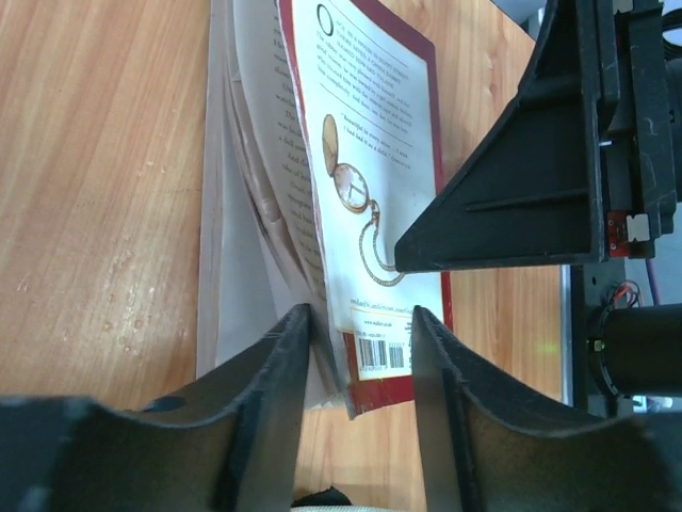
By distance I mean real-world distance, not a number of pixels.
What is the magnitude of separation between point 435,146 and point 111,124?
161 mm

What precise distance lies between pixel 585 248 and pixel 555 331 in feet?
0.599

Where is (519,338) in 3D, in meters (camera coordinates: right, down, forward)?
(0.115, 0.053, 0.289)

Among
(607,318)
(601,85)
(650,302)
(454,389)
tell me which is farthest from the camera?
(650,302)

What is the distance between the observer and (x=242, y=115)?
18.4 cm

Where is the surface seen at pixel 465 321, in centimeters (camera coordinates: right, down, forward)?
(7.2, 3.8, 26.2)

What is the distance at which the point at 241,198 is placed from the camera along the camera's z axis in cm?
19.4

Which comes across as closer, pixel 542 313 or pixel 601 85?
pixel 601 85

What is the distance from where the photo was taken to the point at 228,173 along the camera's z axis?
0.191 m

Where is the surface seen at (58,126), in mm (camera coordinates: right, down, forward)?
(-95, -44, 160)

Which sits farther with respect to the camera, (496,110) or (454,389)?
(496,110)

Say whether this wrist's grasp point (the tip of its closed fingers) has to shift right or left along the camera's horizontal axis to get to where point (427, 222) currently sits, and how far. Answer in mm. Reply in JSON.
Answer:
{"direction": "right", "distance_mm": 29}

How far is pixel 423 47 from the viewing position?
0.861 ft

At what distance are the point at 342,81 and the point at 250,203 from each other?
70 millimetres

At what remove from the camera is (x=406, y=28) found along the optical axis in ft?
0.833

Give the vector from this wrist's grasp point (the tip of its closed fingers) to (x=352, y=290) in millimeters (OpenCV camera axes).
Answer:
(-2, -5, 37)

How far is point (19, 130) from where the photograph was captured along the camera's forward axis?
6.03 inches

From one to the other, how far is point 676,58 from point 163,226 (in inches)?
8.07

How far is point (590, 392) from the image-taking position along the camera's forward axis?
31.1cm

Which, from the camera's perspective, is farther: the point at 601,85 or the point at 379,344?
the point at 379,344

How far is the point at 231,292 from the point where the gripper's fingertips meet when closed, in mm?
61

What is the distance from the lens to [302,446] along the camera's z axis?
18.9cm

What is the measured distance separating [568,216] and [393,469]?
0.139 meters

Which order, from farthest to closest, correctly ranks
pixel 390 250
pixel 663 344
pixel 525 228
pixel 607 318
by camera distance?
pixel 607 318 → pixel 663 344 → pixel 390 250 → pixel 525 228

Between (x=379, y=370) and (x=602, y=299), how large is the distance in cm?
24.5

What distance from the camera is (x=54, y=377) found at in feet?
0.479

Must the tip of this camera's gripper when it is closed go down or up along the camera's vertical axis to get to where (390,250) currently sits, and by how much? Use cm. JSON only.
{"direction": "up", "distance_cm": 2.2}
